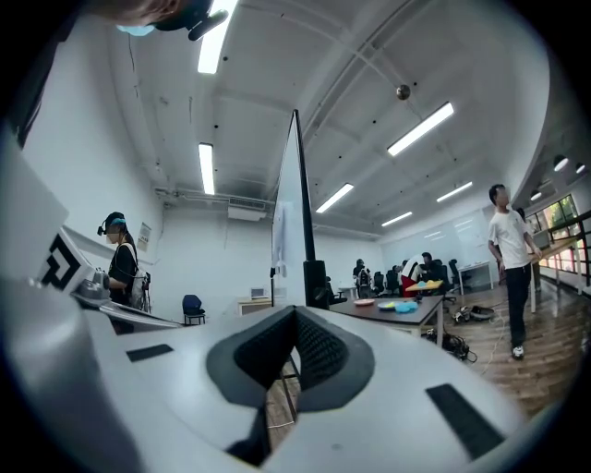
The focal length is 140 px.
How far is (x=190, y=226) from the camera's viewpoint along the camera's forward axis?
9.770 feet

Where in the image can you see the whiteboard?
[282,212]

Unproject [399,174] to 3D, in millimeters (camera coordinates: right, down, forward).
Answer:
(2810, -1716, 3110)

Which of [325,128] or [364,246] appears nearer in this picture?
[325,128]

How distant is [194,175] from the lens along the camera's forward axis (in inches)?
94.01

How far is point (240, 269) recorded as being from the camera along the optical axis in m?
3.276

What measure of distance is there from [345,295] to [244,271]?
3.173 meters

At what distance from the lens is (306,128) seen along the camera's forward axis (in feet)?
5.817

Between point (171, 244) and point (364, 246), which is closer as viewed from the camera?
point (171, 244)

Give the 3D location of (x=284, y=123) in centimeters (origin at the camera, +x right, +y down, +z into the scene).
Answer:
(-19.0, -179.2, 183.2)

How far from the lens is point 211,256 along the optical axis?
3.033m

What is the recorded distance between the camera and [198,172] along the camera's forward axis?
92.43 inches

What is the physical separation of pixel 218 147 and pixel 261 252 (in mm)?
2633

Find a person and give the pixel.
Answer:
(511, 249)

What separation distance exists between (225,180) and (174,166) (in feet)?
3.698

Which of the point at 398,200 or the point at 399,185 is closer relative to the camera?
the point at 399,185

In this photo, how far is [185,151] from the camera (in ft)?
6.015

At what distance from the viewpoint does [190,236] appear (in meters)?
2.927

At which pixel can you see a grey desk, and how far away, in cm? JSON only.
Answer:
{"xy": [377, 315], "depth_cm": 101.2}

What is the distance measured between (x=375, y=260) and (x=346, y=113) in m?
5.453
